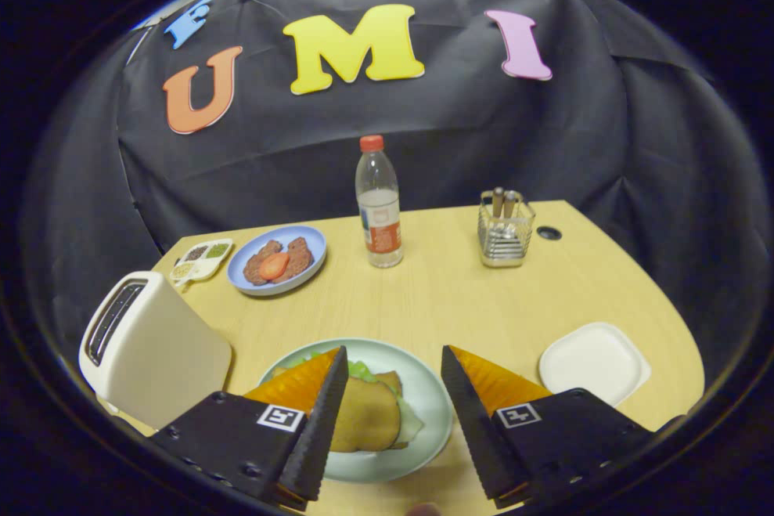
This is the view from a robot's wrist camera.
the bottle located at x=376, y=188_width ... 58 mm
